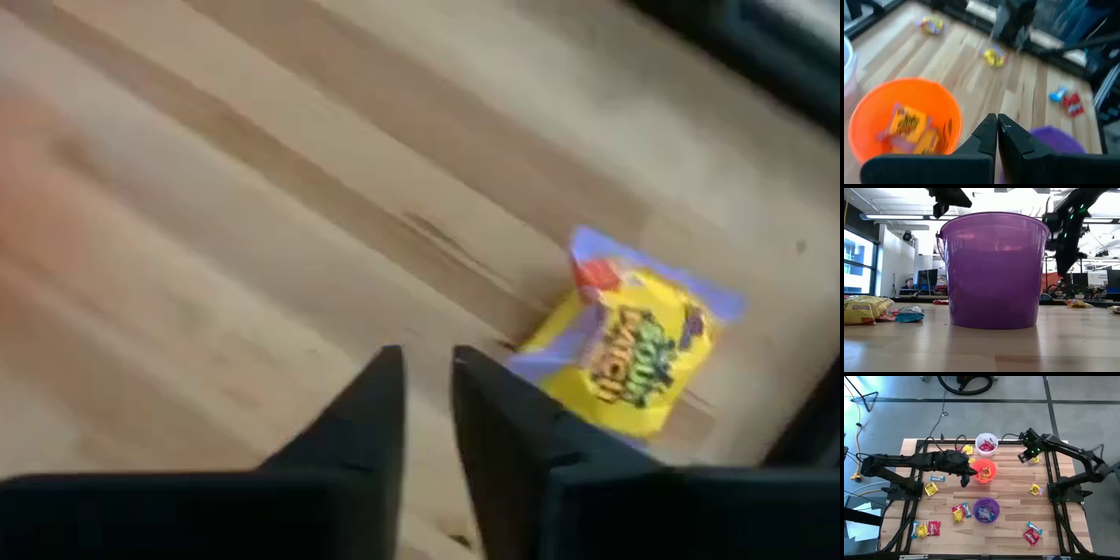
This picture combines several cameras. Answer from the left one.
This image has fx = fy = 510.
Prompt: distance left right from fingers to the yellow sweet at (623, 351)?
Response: Right: 0.08 m

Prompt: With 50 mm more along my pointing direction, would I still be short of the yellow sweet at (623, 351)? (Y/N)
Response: Y

